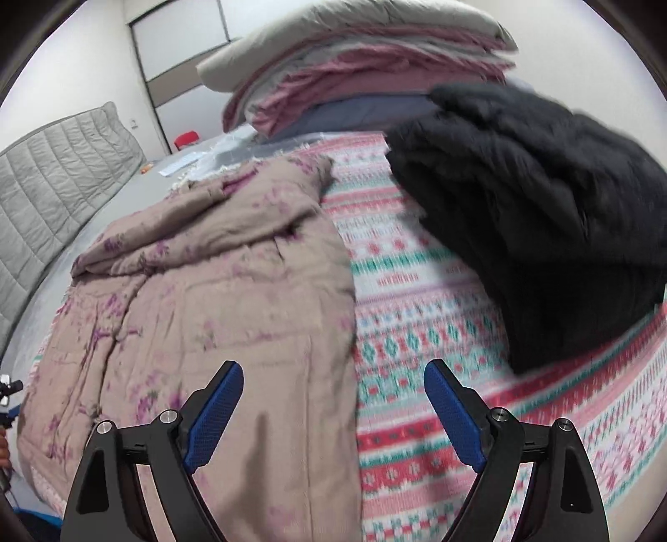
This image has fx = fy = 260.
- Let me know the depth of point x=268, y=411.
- Somewhere near 14.4 centimeters.
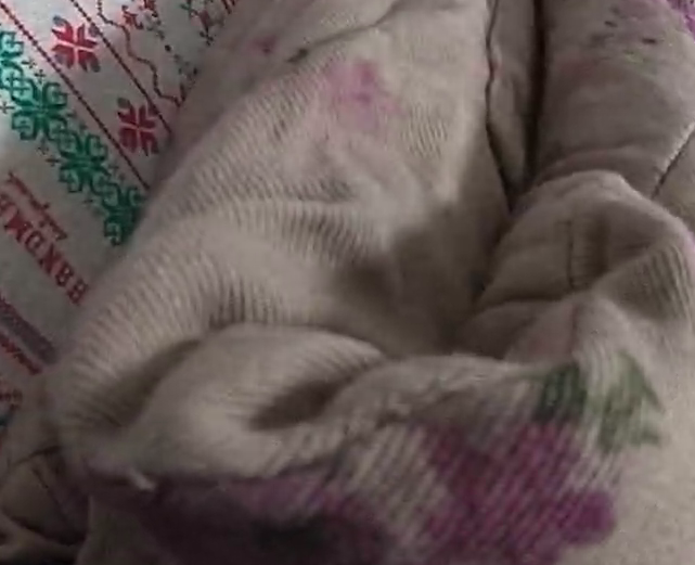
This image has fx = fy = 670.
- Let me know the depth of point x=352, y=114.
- Somewhere near 10.7 centimeters.
